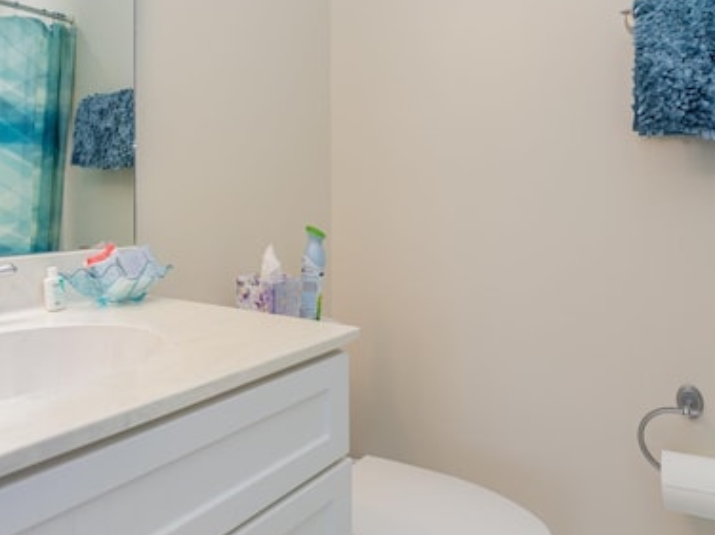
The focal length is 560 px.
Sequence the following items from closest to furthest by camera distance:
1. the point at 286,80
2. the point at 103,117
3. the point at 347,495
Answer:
the point at 347,495
the point at 103,117
the point at 286,80

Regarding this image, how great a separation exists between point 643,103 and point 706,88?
0.11 m

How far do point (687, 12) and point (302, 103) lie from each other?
994 mm

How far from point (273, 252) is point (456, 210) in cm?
53

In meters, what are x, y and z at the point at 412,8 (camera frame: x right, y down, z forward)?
(0.16, -0.77, 1.62)

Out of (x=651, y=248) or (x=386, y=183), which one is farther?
(x=386, y=183)

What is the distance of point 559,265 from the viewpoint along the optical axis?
149 cm

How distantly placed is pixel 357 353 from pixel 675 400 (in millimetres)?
868

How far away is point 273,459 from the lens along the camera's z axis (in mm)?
760

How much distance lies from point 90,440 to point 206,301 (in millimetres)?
921

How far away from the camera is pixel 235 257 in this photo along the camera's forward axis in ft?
4.90

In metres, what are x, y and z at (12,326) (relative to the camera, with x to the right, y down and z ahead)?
(-0.57, 0.10, 0.88)

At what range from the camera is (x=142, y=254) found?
110 cm

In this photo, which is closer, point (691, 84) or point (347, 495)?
point (347, 495)

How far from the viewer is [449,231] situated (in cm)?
163

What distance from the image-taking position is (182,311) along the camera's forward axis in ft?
3.40

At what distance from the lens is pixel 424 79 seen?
1.62m

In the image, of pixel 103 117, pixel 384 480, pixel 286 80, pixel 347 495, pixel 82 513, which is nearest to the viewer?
pixel 82 513

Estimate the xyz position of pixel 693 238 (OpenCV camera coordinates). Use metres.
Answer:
(0.74, -0.07, 1.34)

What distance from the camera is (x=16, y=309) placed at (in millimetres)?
981

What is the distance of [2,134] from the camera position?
978 millimetres

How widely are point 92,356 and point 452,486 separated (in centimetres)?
87

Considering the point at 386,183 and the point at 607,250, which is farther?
the point at 386,183
